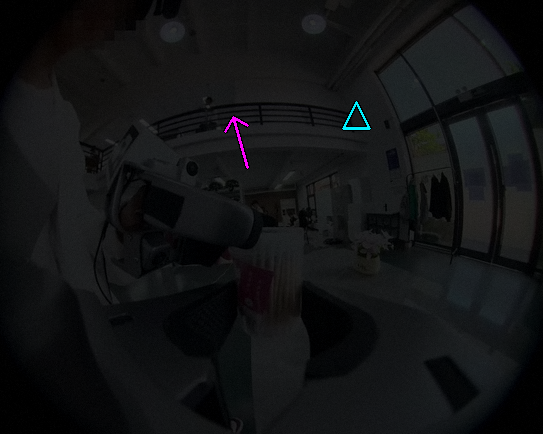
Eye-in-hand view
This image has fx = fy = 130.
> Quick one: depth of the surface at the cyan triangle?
8.4 ft
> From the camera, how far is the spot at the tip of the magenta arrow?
7.9 ft
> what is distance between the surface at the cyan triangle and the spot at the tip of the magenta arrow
10.7 ft
